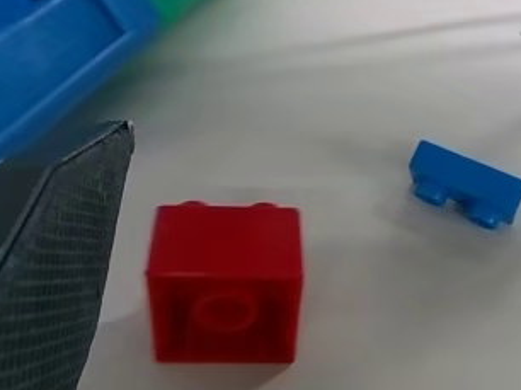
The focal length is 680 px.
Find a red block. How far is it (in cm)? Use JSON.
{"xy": [223, 266], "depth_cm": 13.3}
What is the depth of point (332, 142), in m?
0.21
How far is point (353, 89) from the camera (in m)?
0.23
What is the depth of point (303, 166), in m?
0.20
